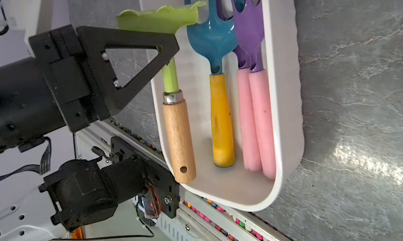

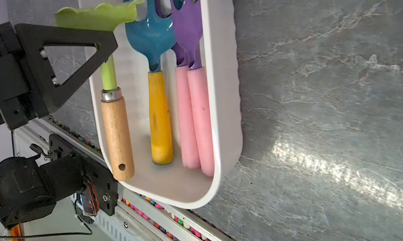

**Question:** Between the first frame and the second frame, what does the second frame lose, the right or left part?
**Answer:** Left

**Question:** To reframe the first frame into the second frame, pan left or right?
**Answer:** Right

